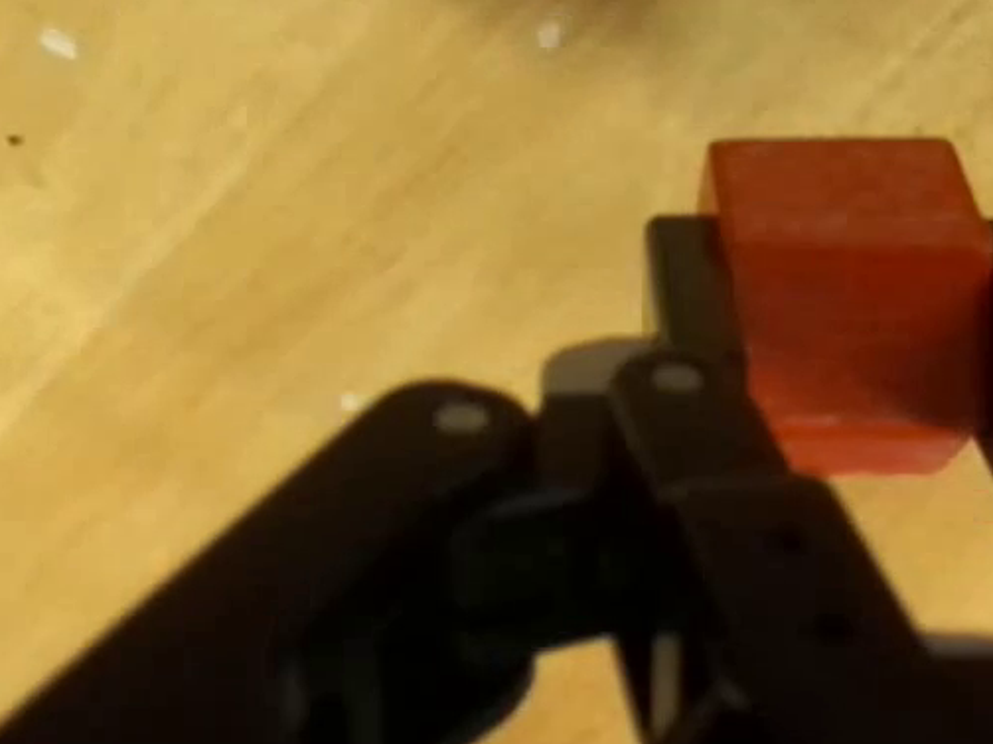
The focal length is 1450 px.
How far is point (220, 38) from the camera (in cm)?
24.8
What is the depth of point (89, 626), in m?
0.306
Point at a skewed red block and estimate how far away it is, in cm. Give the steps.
Location: (853, 231)
Edges: (847, 141), (847, 472)
Apparent span = 472 - 141 = 331 px
True span: about 3.9 cm
Distance = focal length * true span / apparent span = 1450 * 3.9 / 331 = 17.1 cm
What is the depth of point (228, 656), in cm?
9.1
